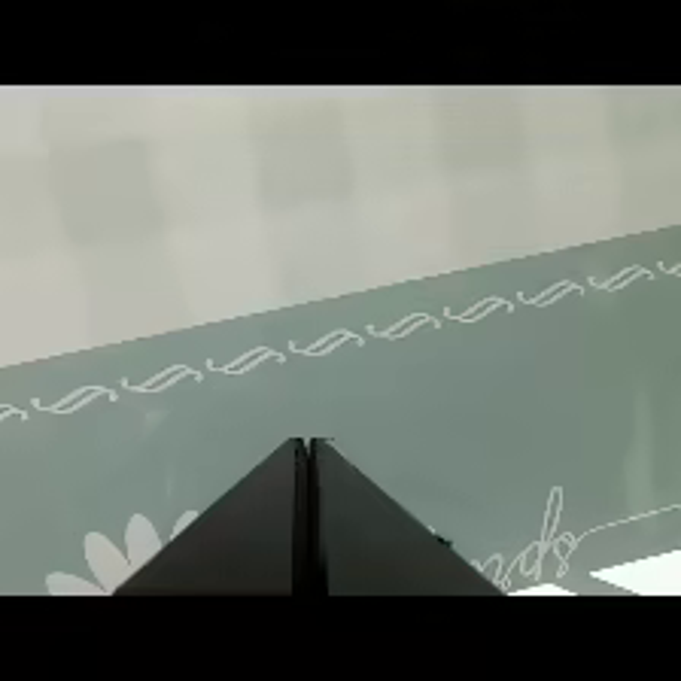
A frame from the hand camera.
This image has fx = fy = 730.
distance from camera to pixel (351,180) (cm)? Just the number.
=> 30.0
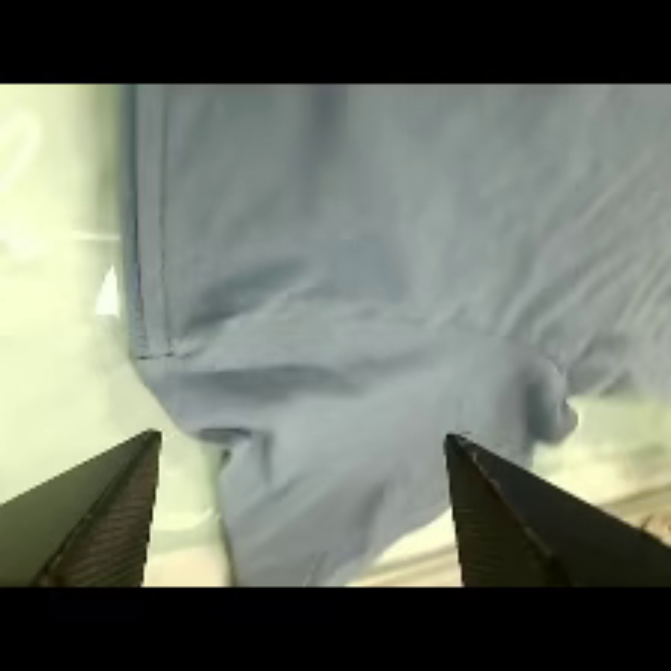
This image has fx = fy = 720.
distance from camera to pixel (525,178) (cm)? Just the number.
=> 24.6
